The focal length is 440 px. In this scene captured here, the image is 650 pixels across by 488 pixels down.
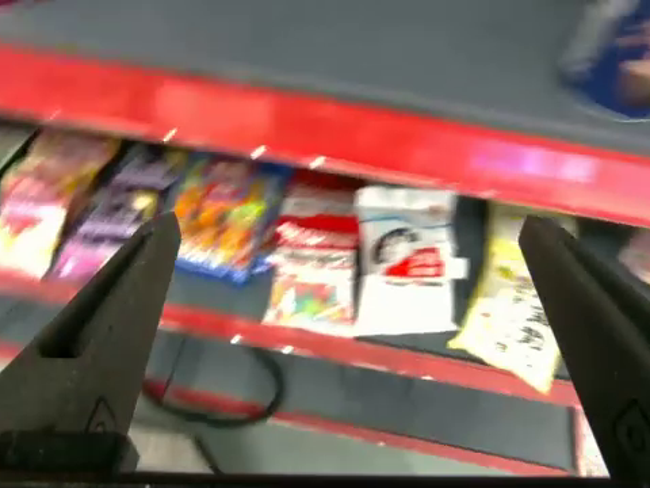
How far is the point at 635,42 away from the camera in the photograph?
235 millimetres

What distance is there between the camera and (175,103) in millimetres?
266

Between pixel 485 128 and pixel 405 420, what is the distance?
83.7 cm

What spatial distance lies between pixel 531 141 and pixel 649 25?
0.243 ft

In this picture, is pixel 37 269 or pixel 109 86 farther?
pixel 37 269

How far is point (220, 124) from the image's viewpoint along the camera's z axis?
269 millimetres

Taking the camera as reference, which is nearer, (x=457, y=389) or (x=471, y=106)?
(x=471, y=106)

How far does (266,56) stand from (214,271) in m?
0.404

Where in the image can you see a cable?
(229, 422)

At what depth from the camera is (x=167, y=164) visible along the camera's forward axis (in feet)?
2.360

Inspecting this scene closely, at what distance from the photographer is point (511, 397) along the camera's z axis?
3.268ft

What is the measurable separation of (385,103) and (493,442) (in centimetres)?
91.5

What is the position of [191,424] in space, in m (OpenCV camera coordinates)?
(-0.300, 0.407, 0.991)

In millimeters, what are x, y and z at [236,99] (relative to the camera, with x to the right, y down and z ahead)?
(-52, -84, 260)

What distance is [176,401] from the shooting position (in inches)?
38.19

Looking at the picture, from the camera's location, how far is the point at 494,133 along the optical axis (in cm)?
25.8

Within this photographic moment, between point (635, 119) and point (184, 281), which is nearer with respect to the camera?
point (635, 119)

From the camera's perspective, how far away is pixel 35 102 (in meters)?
0.278
